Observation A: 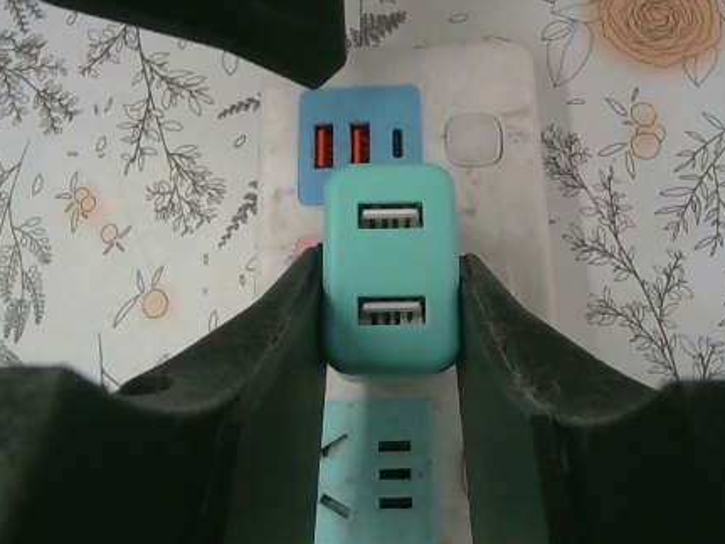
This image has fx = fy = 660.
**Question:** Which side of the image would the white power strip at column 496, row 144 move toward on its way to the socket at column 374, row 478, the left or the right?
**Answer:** left

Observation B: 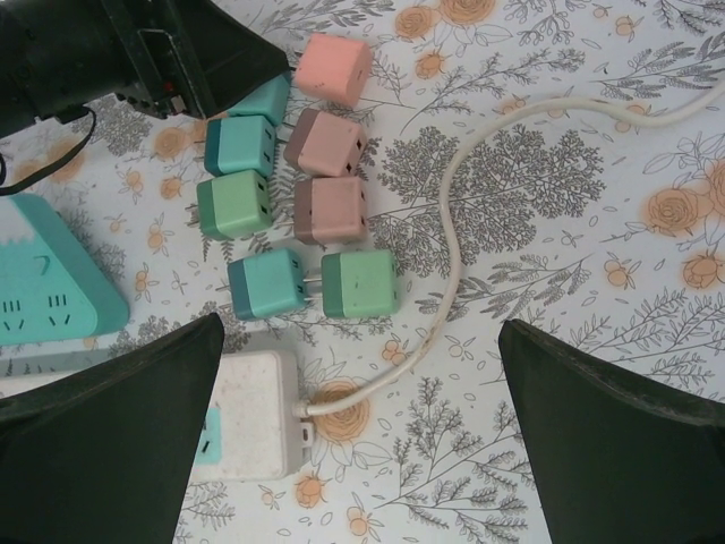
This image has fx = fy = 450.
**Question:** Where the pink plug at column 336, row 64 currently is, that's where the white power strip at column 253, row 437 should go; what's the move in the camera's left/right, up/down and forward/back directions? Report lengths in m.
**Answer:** 0.049 to the right, then 0.245 up, then 0.034 forward

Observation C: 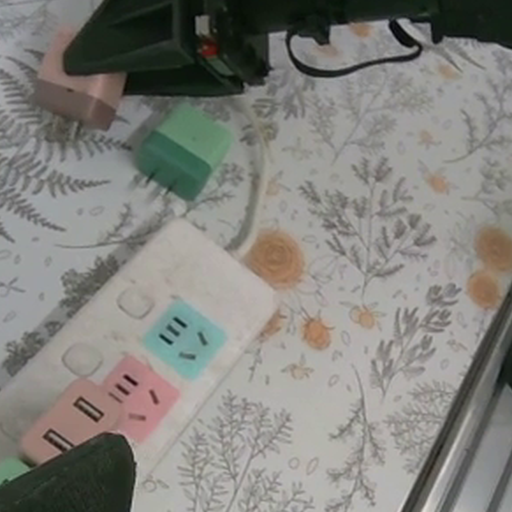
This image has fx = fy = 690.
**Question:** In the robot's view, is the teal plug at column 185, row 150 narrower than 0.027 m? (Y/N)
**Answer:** N.

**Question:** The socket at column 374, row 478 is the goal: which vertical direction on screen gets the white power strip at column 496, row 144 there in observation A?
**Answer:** down

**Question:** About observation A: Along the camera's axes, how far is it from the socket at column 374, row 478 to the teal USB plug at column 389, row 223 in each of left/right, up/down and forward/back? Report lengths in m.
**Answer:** 0.004 to the right, then 0.062 up, then 0.028 back

